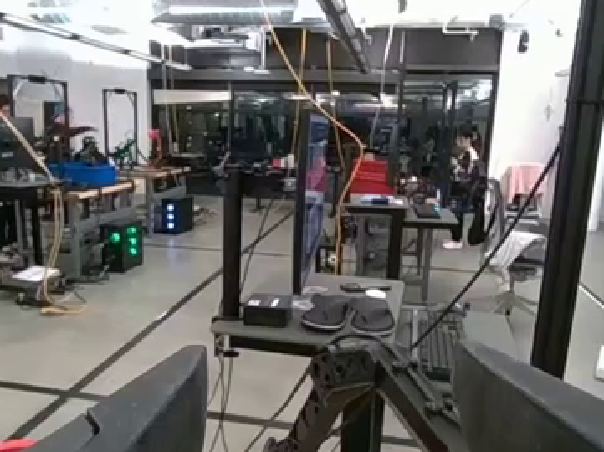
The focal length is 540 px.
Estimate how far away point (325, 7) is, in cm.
368.4
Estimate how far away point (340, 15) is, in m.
3.98
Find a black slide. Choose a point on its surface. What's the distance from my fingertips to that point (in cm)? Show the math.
Where the fingertips would meet: at (328, 359), depth: about 11.0 cm
Black slide: at (325, 318), depth: about 136.1 cm
Forward = object depth - fingertip depth = 136.1 - 11.0 = 125.1 cm
Right of the fingertips: about 10.7 cm
Down from the fingertips: about 11.6 cm
Distance = sqrt(forward^2 + right^2 + down^2) = sqrt(125.1^2 + 10.7^2 + 11.6^2) = 126.1 cm
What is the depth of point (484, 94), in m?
5.42
